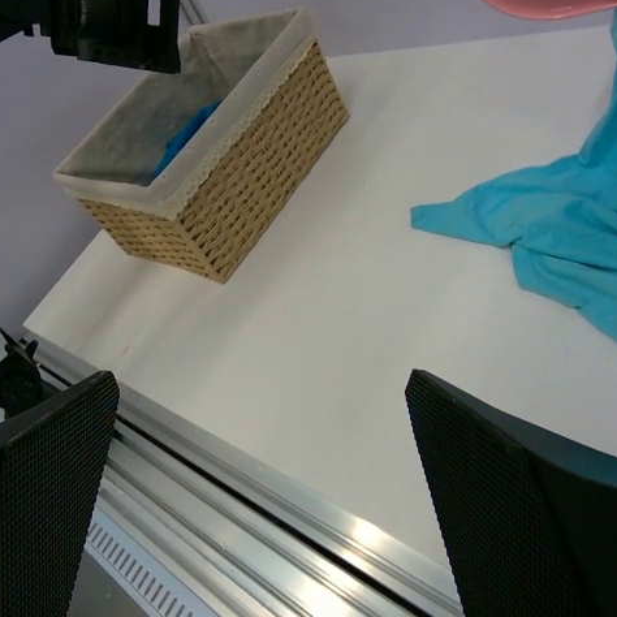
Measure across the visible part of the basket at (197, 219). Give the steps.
Real size ≈ 41.9 cm
Edge pixels: (121, 245), (315, 41)
Size in the image = √((315 - 121)² + (245 - 41)²) = 282 px
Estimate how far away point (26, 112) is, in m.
0.843
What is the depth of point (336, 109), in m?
0.772
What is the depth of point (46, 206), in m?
0.905
